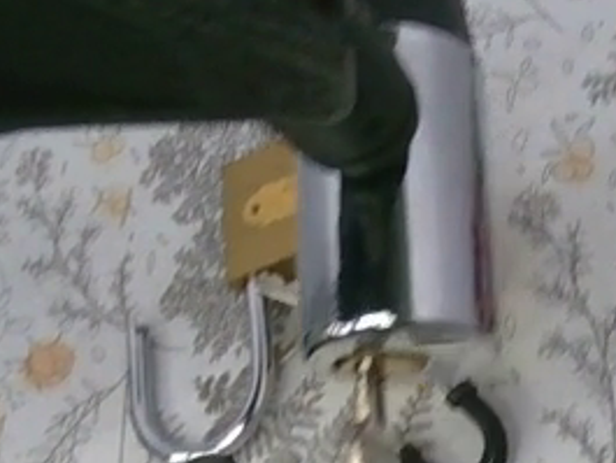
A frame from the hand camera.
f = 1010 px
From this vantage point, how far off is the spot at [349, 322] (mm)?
126mm.

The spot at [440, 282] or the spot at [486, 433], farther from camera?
The spot at [486, 433].

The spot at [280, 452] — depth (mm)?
334mm.

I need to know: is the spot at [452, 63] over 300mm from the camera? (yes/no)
No.

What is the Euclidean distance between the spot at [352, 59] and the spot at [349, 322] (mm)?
47mm.

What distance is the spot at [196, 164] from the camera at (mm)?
412mm.

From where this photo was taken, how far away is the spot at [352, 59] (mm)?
86mm.

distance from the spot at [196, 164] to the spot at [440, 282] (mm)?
296mm.

